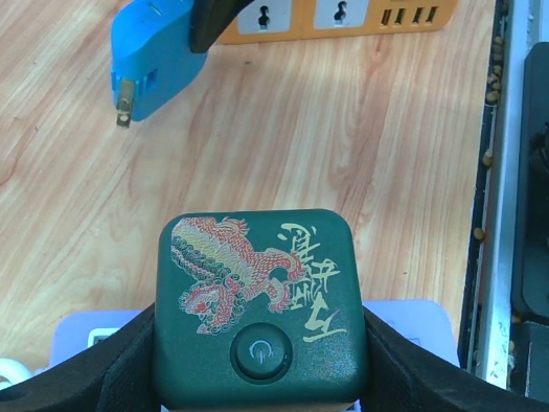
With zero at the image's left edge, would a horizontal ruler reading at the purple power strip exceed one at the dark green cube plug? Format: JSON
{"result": "yes"}
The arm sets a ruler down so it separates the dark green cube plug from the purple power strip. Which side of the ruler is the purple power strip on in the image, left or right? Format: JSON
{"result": "right"}
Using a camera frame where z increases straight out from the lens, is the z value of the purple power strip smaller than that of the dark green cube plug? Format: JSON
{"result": "no"}
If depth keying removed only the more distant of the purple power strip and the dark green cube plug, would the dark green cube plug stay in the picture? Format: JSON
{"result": "yes"}
